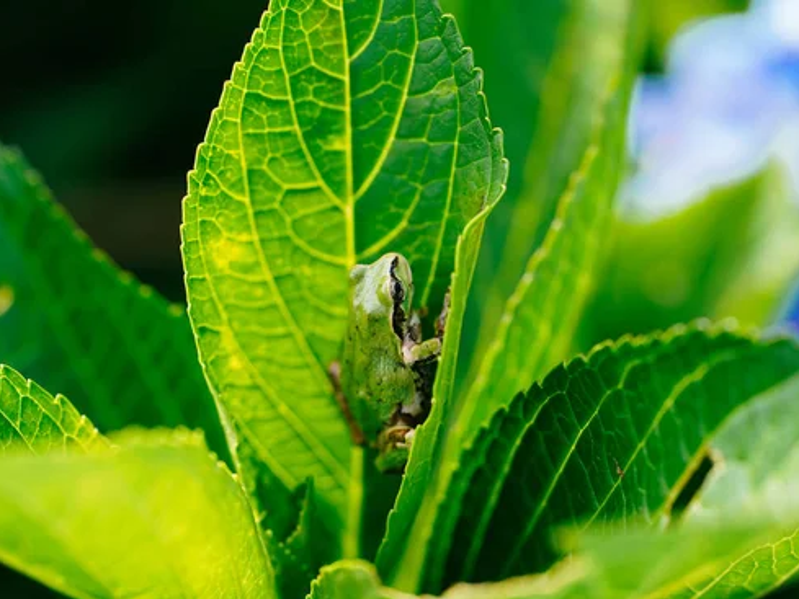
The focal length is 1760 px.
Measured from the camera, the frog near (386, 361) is 10.3 inches away.
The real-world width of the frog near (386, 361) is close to 0.6 inches.
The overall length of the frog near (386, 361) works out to 1.3 inches.
